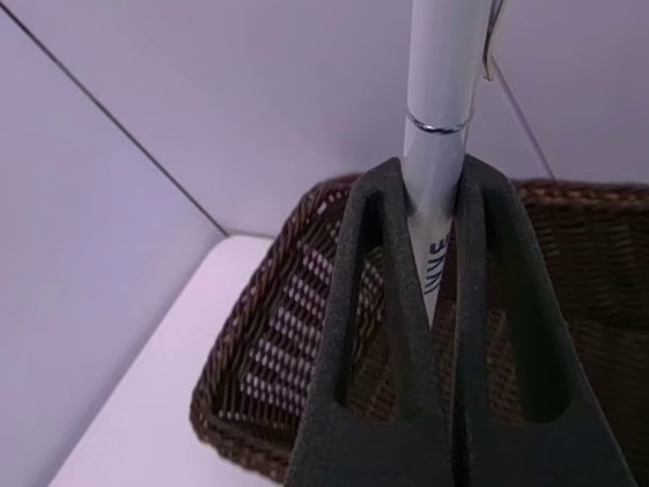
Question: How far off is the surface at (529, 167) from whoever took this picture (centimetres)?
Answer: 41.0cm

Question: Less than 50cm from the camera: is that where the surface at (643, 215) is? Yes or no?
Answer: yes

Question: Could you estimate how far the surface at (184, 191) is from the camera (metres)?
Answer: 0.723m

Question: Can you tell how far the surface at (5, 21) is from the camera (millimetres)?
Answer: 580mm

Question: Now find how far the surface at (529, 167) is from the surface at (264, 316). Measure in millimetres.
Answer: 195mm

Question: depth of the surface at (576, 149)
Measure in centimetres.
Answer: 37.8cm

